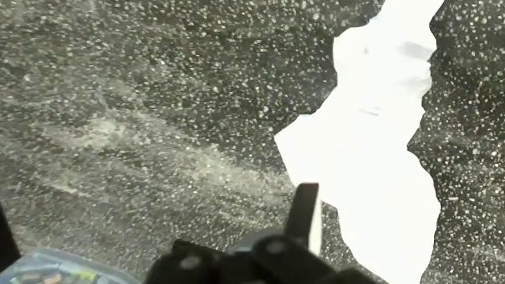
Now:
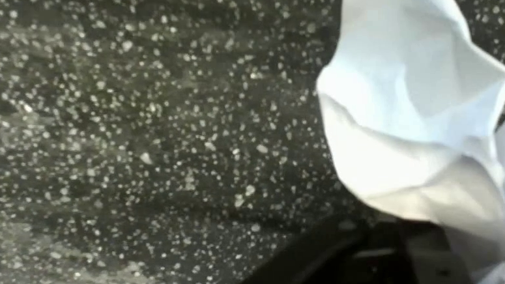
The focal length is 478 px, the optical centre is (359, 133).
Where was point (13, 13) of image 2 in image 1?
[153, 17]
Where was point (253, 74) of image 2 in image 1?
[261, 49]
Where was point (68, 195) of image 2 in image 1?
[181, 106]
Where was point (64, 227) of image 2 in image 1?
[180, 122]
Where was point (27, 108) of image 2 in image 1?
[161, 62]
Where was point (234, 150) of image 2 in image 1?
[256, 87]
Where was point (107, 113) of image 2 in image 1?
[196, 66]
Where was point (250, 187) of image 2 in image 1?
[265, 107]
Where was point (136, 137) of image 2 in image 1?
[210, 78]
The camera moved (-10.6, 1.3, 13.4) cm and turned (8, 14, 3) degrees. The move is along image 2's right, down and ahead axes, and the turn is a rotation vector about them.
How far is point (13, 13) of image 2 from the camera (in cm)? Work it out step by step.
Same point in image 1: (153, 17)
Lens distortion: small
With the camera's turn undone = (153, 17) rotated by (-8, -14, -3) degrees = (-3, 89)
Shift in y = 89 - 13 = 76 px
Pixels from centre = 89 - 133 = -44 px
Depth = (focal length · move down - pixels from centre · move ahead) / shift = (478 · 1.3 - (-44) · 13.4) / 76 = (621.4 - (-589.6)) / 76 = 1211 / 76 = 15.9 cm
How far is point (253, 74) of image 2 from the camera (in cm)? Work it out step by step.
Same point in image 1: (261, 49)
Lens distortion: small
With the camera's turn undone = (261, 49) rotated by (-8, -14, -3) degrees = (130, 121)
Shift in x = 130 - 253 = -123 px
Pixels from centre = 130 - 359 = -229 px
Depth = (focal length · move right - pixels from centre · move ahead) / shift = (478 · (-10.6) - (-229) · 13.4) / (-123) = (-5066.8 - (-3068.6)) / (-123) = -1998.2 / (-123) = 16.2 cm
